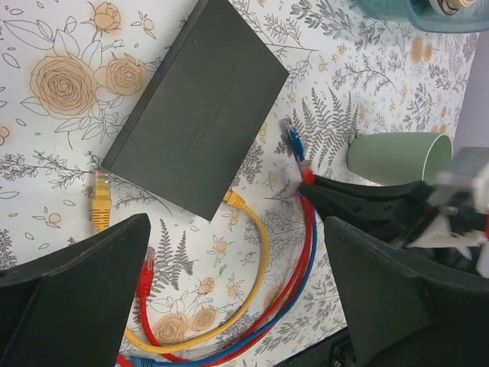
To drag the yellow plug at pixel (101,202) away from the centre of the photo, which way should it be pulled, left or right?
left
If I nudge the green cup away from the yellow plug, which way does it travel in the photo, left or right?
right
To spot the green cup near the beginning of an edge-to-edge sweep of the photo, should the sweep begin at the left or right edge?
right
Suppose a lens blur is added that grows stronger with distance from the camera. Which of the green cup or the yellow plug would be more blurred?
the green cup
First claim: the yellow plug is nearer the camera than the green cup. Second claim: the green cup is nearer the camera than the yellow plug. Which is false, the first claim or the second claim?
the second claim
